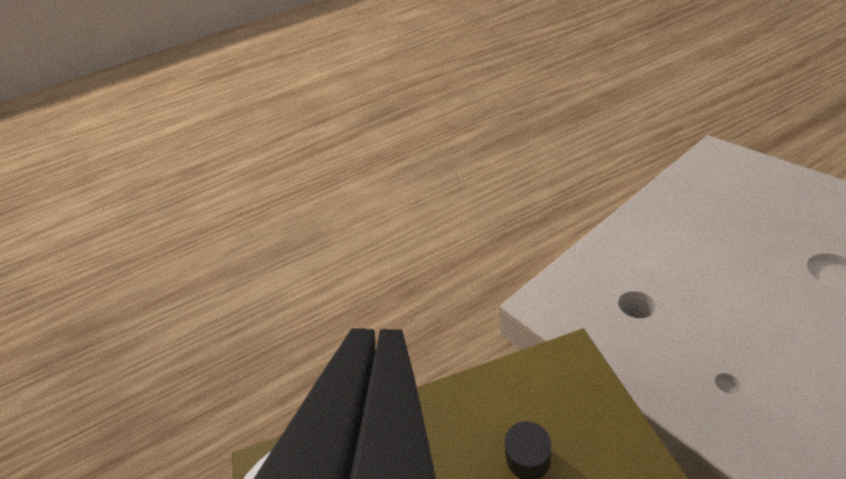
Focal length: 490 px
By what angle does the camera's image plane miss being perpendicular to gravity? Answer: about 47°
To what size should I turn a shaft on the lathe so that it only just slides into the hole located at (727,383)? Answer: about 0.7 cm
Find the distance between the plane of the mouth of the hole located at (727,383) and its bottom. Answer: about 0.4 cm
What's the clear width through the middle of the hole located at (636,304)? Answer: about 1.3 cm
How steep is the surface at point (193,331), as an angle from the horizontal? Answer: about 0°
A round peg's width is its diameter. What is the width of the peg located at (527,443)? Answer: about 1.1 cm
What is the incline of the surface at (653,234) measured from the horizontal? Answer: about 0°
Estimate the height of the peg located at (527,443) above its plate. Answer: about 0.8 cm
